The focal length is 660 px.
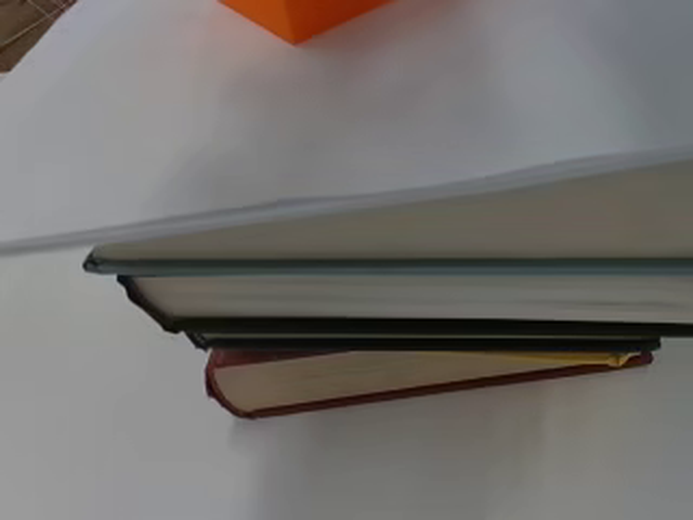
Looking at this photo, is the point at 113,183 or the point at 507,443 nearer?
the point at 113,183

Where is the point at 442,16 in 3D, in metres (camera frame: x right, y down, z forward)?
(0.023, -0.061, 0.165)

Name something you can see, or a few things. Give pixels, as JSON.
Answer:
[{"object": "block", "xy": [297, 14]}]

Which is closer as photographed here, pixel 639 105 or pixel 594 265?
pixel 639 105

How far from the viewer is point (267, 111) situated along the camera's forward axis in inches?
5.97

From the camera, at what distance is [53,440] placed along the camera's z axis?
31.0cm

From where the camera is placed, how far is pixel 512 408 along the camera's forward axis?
273 mm

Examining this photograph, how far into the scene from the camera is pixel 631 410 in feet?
0.859

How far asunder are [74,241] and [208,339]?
0.104 m

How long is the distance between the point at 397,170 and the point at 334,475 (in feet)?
0.578

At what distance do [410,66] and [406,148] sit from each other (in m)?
0.031

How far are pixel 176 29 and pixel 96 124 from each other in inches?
1.77

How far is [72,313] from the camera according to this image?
372 mm

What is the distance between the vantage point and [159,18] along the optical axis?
19.8cm

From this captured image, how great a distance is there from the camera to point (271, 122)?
5.83 inches

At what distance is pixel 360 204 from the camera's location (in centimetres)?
12.4

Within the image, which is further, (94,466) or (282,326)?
(94,466)

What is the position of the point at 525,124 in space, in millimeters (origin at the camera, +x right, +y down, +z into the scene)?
(34, -26, 129)
